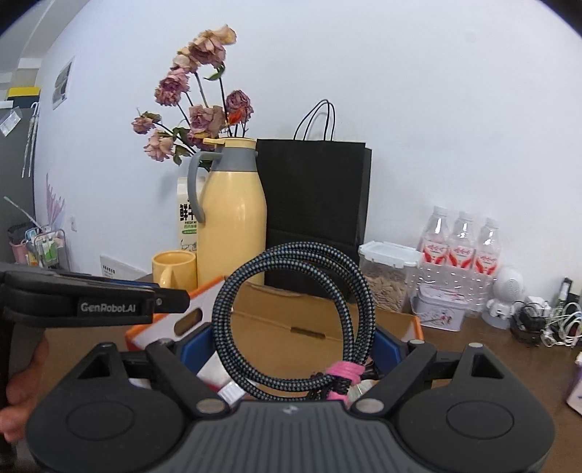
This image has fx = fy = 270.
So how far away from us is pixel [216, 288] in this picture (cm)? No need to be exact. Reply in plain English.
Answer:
44 cm.
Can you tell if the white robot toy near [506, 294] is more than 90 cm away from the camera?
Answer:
No.
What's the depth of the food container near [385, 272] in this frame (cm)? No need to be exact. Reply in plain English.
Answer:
The camera is 49 cm from the food container near [385, 272].
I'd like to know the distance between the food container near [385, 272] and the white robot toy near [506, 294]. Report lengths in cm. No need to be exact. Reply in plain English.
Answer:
I get 30 cm.
